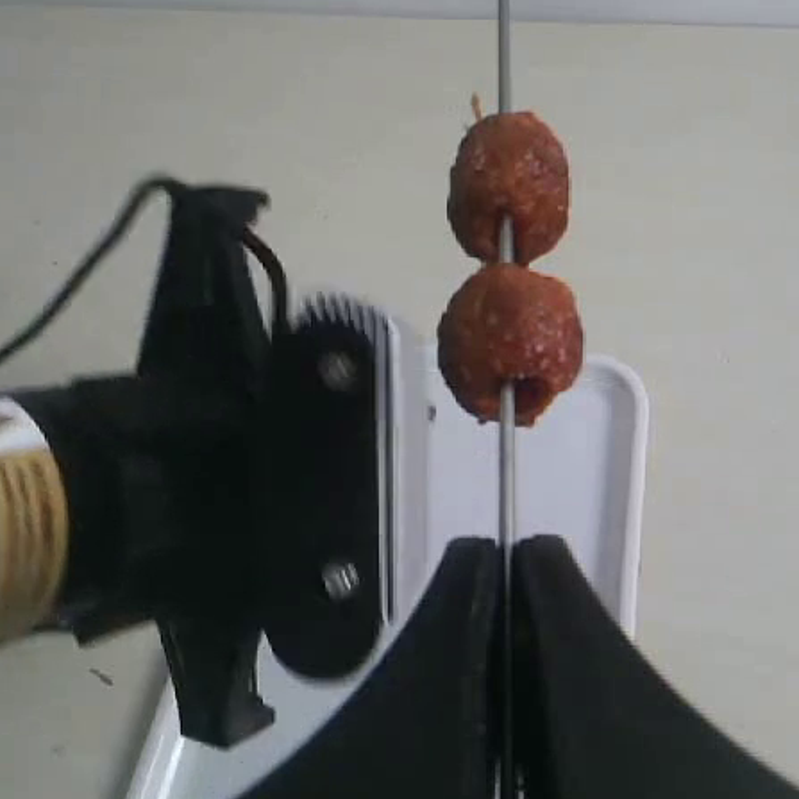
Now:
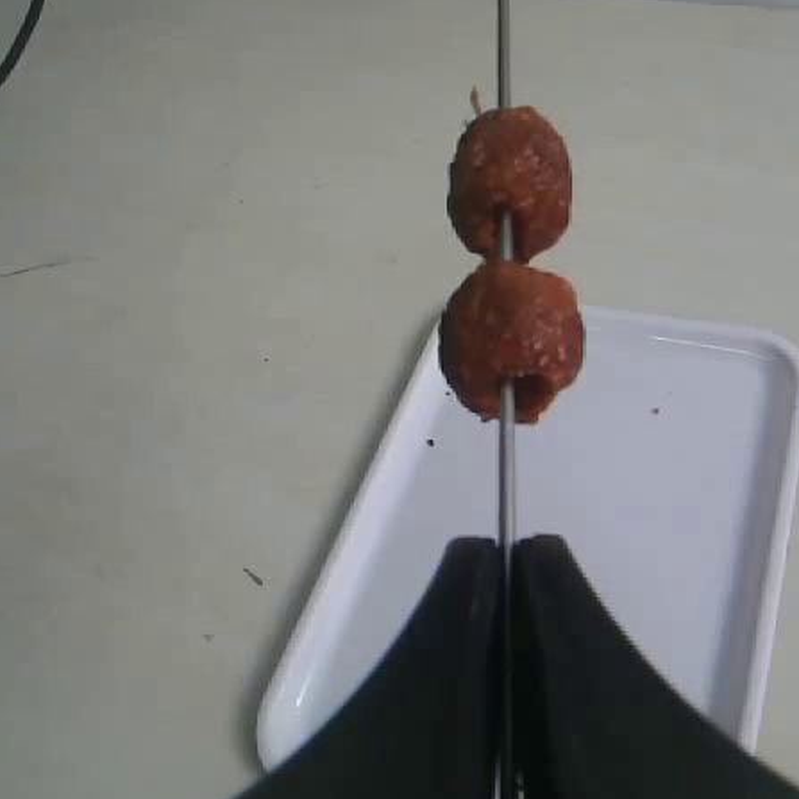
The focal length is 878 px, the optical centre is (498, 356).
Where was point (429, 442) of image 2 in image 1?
hidden
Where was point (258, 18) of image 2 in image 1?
[60, 63]
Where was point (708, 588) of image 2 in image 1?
hidden
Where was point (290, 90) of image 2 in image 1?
[101, 139]
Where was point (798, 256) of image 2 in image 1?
[628, 276]
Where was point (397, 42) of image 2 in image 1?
[213, 79]
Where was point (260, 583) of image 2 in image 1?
[109, 683]
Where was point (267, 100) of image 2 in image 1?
[77, 152]
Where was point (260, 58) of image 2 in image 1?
[65, 105]
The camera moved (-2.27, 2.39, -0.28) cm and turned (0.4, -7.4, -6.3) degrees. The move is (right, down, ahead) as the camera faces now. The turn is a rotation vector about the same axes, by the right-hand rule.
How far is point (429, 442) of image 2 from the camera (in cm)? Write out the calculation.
Same point in image 1: hidden, so can't triangulate
Estimated depth ≈ 44.0 cm
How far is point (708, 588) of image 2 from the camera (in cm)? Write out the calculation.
Same point in image 1: hidden, so can't triangulate
Estimated depth ≈ 37.0 cm
